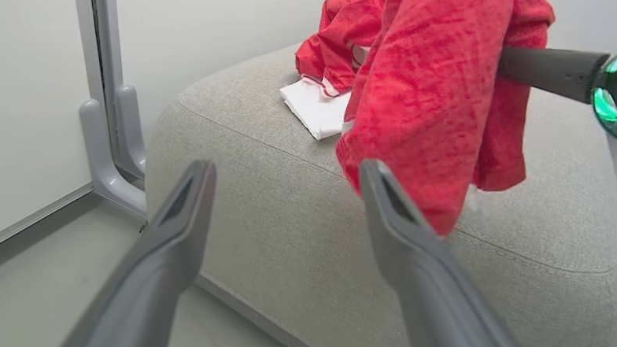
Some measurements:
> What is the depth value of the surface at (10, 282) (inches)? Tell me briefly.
It's about 23.9 inches away.
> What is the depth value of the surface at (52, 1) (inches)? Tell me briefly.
It's about 20.2 inches away.
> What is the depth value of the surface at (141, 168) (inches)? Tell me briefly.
It's about 30.2 inches away.
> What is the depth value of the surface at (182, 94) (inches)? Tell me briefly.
It's about 19.5 inches away.
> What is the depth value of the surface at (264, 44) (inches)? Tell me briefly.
It's about 40.6 inches away.
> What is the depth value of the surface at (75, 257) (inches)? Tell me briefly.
It's about 26.2 inches away.
